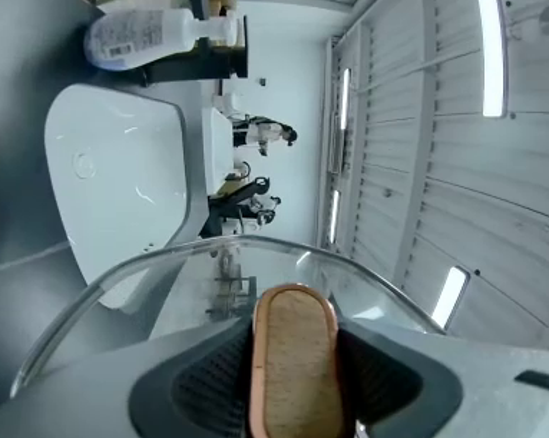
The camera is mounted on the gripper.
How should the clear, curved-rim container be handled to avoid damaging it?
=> Gently, without knocking it
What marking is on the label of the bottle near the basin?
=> A barcode and printed text
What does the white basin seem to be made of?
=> It looks like smooth, glossy ceramic.
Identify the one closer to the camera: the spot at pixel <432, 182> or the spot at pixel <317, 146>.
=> the spot at pixel <432, 182>
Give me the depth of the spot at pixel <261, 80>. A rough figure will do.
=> 15 ft
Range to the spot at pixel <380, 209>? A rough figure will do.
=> 11 ft
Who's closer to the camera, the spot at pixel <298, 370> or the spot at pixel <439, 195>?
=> the spot at pixel <298, 370>
